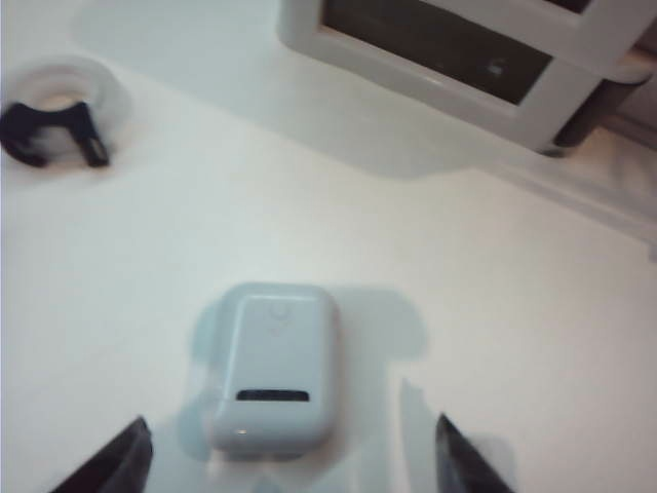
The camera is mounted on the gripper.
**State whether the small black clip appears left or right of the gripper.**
left

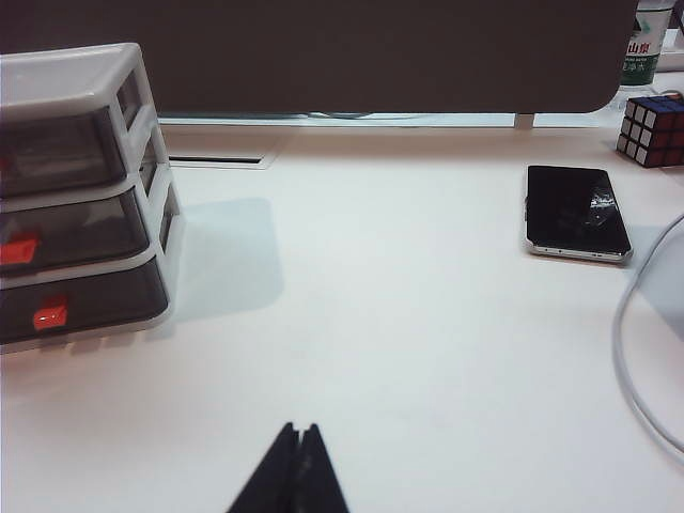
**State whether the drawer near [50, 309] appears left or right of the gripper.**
left

